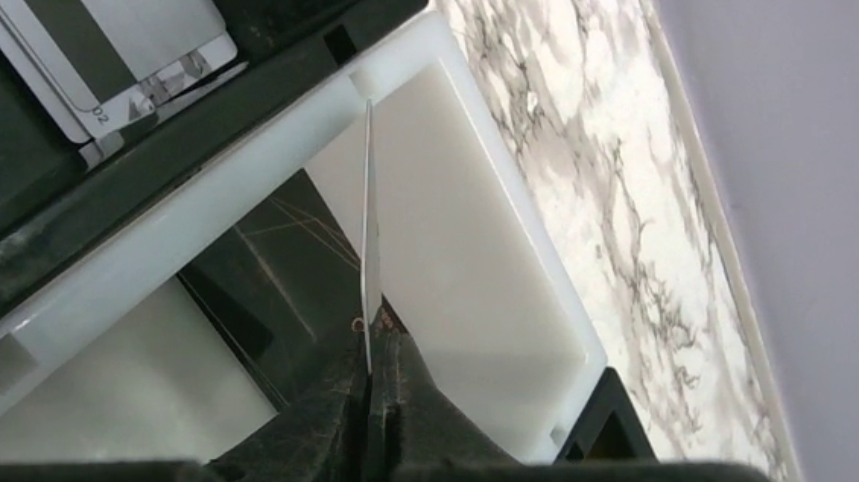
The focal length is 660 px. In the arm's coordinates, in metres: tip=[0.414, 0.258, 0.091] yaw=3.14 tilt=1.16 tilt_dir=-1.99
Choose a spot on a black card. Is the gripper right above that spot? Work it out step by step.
Black card: pixel (269, 283)
Going straight down, the gripper lands at: (228, 344)
Gap right in the picture ≈ 0.012 m
Gap up in the picture ≈ 0.019 m
Picture right, in the arm's axes = (cos(yaw), sin(yaw)) = (cos(3.14), sin(3.14)) = (-1.000, 0.002)
Picture up, in the arm's axes = (-sin(yaw), cos(yaw)) = (-0.002, -1.000)
Move = gap right * picture right + gap up * picture up = 0.012 * (-1.000, 0.002) + 0.019 * (-0.002, -1.000) = (-0.012, -0.019) m
Target = tip + move = (0.414, 0.258) + (-0.012, -0.019) = (0.402, 0.239) m
Distance to move = sqrt((-0.012)^2 + (-0.019)^2) = 0.022 m
Lined up (within 0.02 m)? 0.022 >= 0.02, so no
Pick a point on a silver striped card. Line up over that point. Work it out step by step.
Silver striped card: pixel (85, 8)
Going straight down, the gripper lands at: (228, 344)
Gap right in the picture ≈ -0.048 m
Gap up in the picture ≈ 0.086 m
Picture right, in the arm's axes = (cos(yaw), sin(yaw)) = (cos(3.14), sin(3.14)) = (-1.000, 0.002)
Picture up, in the arm's axes = (-sin(yaw), cos(yaw)) = (-0.002, -1.000)
Move = gap right * picture right + gap up * picture up = -0.048 * (-1.000, 0.002) + 0.086 * (-0.002, -1.000) = (0.048, -0.086) m
Target = tip + move = (0.414, 0.258) + (0.048, -0.086) = (0.462, 0.172) m
Distance to move = sqrt(0.048^2 + (-0.086)^2) = 0.098 m
Lined up already (within 0.02 m)? 0.098 >= 0.02, so no
